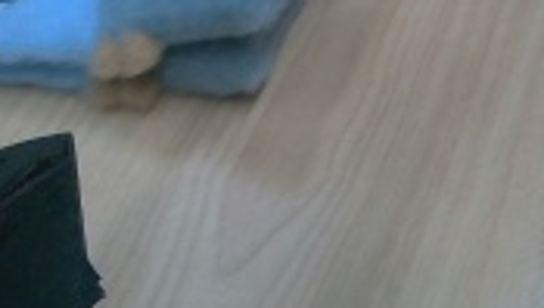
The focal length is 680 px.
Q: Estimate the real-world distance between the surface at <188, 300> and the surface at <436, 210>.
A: 2.3 inches
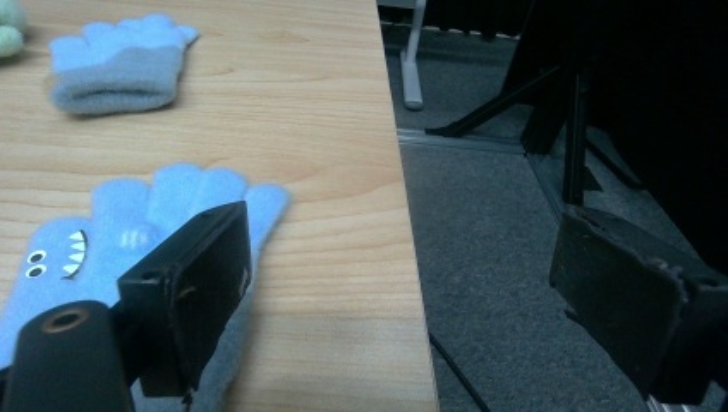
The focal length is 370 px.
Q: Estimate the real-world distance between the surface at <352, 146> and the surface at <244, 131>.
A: 2.4 inches
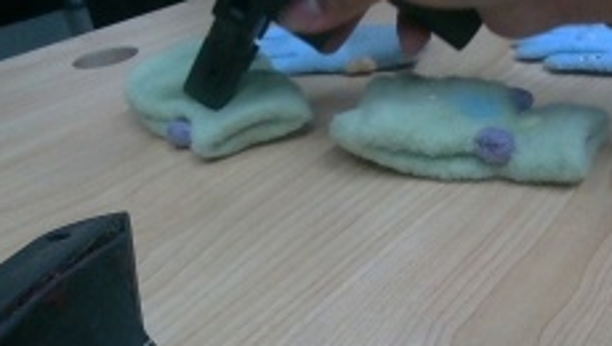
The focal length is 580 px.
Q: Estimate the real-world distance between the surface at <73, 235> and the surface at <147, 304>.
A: 5.0 inches
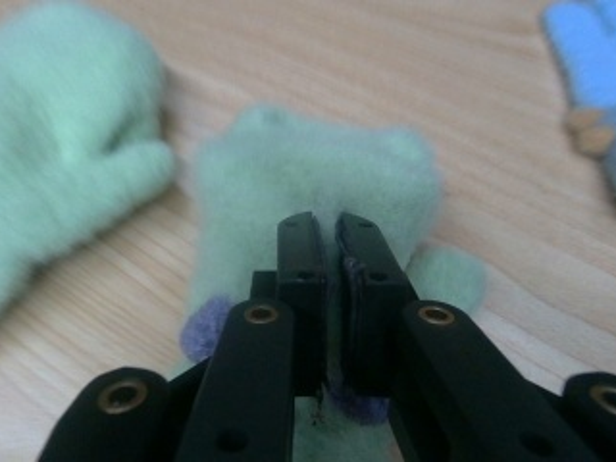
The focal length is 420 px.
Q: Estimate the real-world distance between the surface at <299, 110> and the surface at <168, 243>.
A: 2.7 inches
